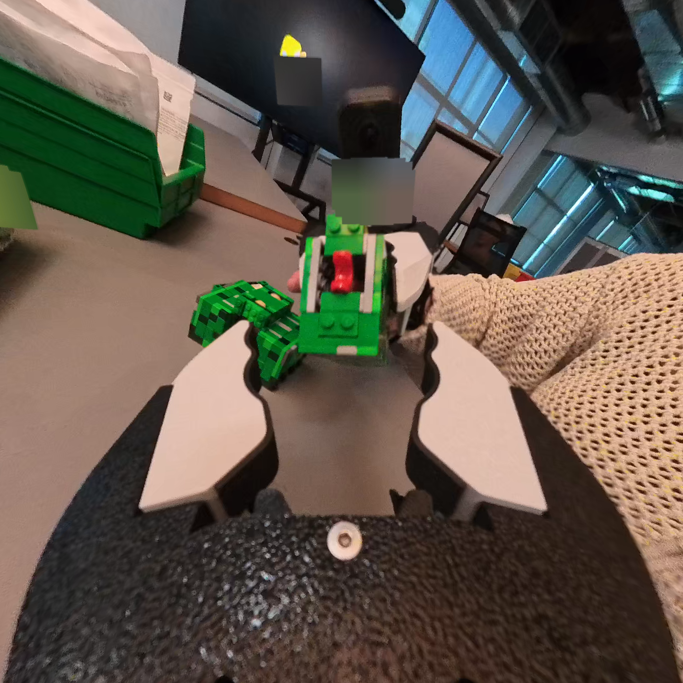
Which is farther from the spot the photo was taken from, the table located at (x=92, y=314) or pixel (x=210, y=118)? pixel (x=210, y=118)
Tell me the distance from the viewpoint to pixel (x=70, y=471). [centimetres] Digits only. 15.7
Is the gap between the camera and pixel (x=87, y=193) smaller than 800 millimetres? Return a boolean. True
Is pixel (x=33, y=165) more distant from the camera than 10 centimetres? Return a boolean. True
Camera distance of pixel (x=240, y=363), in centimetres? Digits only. 9.7
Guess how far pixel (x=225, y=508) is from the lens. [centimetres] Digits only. 6.5
